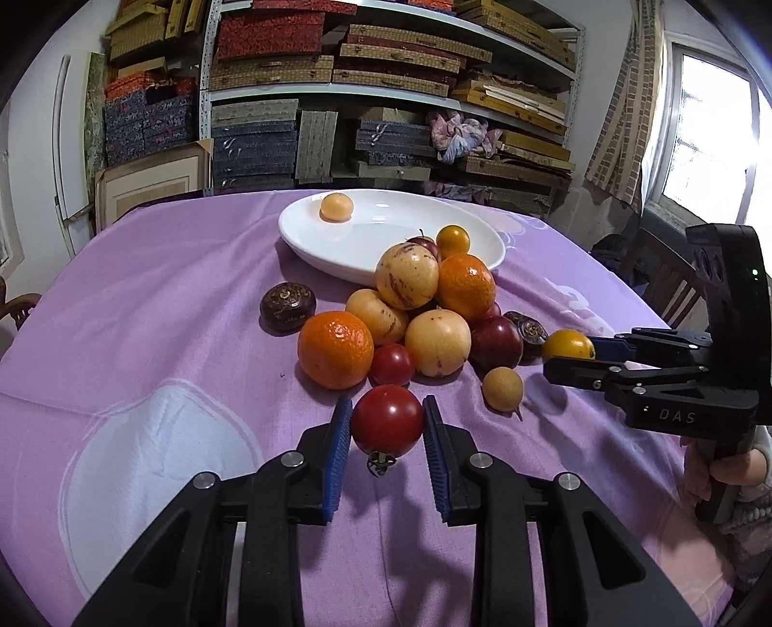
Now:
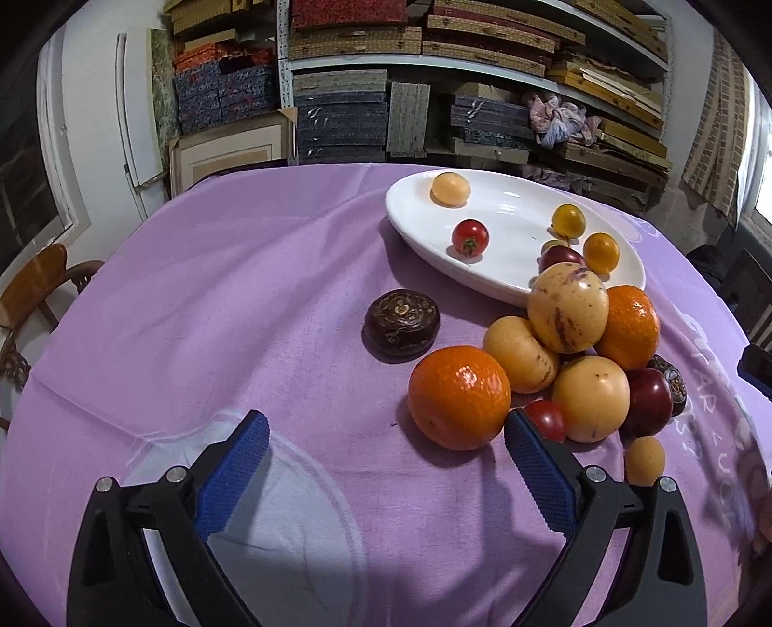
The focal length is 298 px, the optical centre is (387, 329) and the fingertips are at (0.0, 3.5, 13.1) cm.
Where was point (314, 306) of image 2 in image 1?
[225, 302]
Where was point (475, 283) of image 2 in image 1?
[344, 273]
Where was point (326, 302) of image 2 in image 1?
[233, 298]
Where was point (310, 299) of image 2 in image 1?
[223, 298]
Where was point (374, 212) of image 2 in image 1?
[273, 231]
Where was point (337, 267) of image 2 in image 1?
[243, 274]
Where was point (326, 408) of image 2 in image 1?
[234, 370]
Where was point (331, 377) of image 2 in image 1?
[237, 349]
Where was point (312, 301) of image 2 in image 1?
[224, 298]
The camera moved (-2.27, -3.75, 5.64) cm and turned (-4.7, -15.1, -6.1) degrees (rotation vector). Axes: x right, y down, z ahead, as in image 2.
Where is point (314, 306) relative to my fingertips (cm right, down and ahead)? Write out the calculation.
Match in image 1: (225, 302)
Lens distortion: too large to triangulate
Depth by eye ≈ 18.3 cm
Right of the camera = (x − centre x) × depth ÷ focal length = (314 − 387) × 18.3 ÷ 298 = -4.5 cm
Down from the camera = (y − centre y) × depth ÷ focal length = (306 − 329) × 18.3 ÷ 298 = -1.4 cm
From the fingertips = (right, down, depth) − fingertips = (-4.5, -1.4, 18.3) − (0.0, 3.5, 13.1) = (-4.5, -4.9, 5.2) cm
Between the fingers? no
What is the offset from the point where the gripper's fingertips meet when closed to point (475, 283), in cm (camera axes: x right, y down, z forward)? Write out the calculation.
Match in image 1: (344, 273)
Lens distortion: too large to triangulate
Depth by eye ≈ 17.8 cm
Right of the camera ≈ 5.5 cm
Down from the camera ≈ -2.9 cm
From the fingertips = (right, down, depth) − fingertips = (5.5, -2.9, 17.8) − (0.0, 3.5, 13.1) = (5.5, -6.4, 4.7) cm
Between the fingers? no
